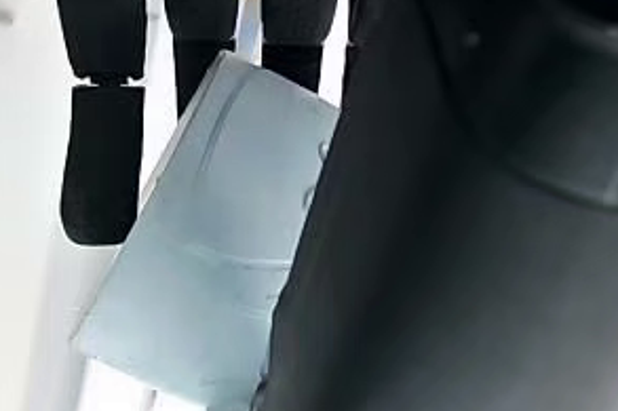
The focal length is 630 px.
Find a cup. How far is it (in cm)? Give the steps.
Pixel: (209, 228)
Edges: (152, 386), (297, 86)
Size in the image = √((297 − 152)² + (386 − 86)²) = 333 px
Physical size ≈ 6.0 cm
Depth = focal length × physical size / size in the image = 630 × 6.0 / 333 = 11.4 cm
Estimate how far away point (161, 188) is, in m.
0.113
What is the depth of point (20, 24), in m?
0.488
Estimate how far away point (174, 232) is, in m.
0.111
